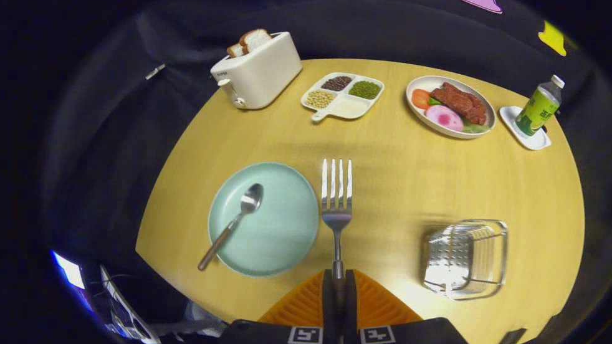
Query: Which lies at a shorter distance from the camera: the point at (293,318) or the point at (314,175)?
Result: point at (293,318)
Query: If I'm looking through this camera, how far away is the tabletop seen at (424,165) in centimeters? Number only.
Result: 29.6
Query: The point at (325,153): less than 20 cm from camera? Reply YES or NO.
Result: NO
Query: Judging from the image, how far is the point at (224,298) from the tabletop seen at (424,165) in centimeters? Number only.
Result: 44.0
Query: Estimate how far from the lens the point at (452,110) is. (in centimeters) Number only.
Result: 32.2
Query: The point at (463,267) — depth in centimeters? Number only.
Result: 19.1
